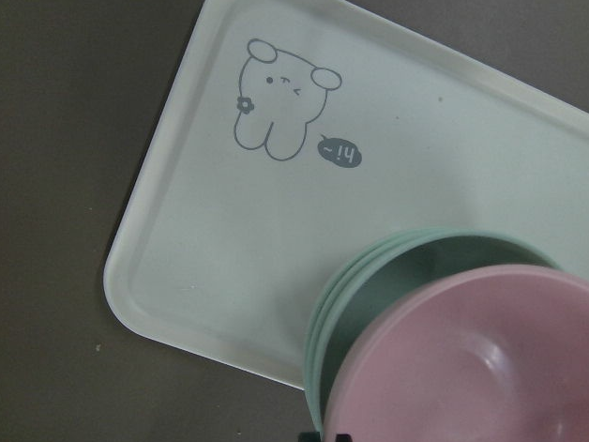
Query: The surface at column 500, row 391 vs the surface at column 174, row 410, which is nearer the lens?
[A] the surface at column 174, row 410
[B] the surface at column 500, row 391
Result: [B] the surface at column 500, row 391
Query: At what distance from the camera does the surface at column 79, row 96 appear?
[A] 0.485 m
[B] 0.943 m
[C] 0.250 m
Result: [C] 0.250 m
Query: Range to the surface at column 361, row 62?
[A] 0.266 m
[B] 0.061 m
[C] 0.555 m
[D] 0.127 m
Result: [A] 0.266 m
